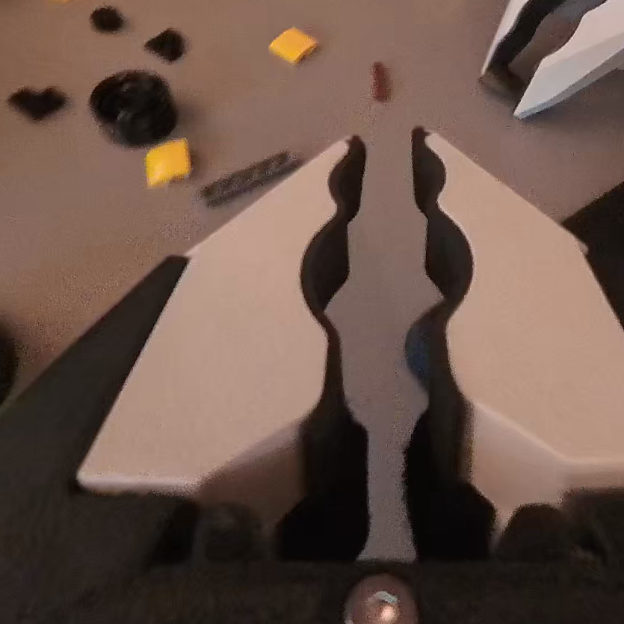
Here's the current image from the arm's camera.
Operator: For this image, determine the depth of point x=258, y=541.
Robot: 6.5 centimetres
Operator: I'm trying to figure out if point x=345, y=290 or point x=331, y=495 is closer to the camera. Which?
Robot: point x=331, y=495
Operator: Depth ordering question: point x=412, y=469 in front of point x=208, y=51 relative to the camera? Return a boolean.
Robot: true
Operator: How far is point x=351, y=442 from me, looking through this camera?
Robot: 19.2 centimetres
